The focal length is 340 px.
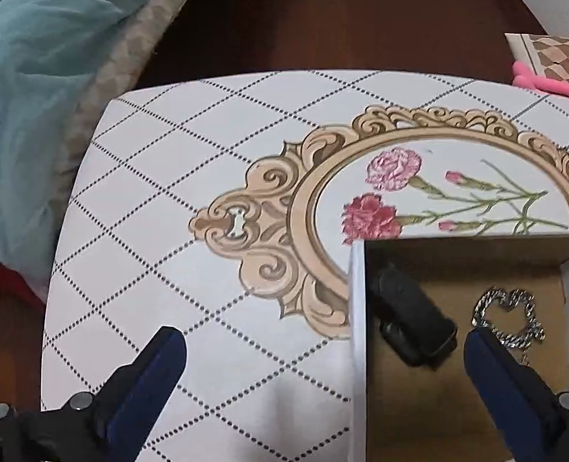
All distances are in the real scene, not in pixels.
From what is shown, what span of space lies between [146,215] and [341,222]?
6.32 inches

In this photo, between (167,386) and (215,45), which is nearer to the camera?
(167,386)

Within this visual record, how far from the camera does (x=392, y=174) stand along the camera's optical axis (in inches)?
9.93

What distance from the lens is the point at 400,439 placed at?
182 millimetres

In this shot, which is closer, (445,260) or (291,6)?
(445,260)

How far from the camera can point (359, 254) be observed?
16.0 centimetres

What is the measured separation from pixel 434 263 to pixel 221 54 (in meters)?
1.033

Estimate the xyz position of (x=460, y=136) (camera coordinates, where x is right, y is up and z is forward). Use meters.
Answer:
(0.152, 0.083, 0.257)

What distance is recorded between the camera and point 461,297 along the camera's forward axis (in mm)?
208

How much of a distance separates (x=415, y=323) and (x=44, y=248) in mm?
322

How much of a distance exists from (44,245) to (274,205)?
0.752 ft

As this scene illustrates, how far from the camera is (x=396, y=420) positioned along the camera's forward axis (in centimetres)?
18.7

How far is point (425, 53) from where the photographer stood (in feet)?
2.943

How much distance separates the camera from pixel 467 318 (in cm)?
20.2

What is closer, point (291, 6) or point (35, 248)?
point (35, 248)

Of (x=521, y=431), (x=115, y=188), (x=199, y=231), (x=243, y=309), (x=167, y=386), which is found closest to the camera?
(x=521, y=431)

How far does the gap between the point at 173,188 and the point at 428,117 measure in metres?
0.230

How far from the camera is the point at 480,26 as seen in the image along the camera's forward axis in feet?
3.068

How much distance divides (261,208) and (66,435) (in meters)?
0.214

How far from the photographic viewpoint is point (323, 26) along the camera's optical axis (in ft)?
3.236

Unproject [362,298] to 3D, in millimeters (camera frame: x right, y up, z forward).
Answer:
(36, -31, 152)

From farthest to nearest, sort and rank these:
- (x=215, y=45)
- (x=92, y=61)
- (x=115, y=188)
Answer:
(x=215, y=45) → (x=92, y=61) → (x=115, y=188)

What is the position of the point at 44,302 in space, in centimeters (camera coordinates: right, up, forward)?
(-32.1, -9.2, 35.7)
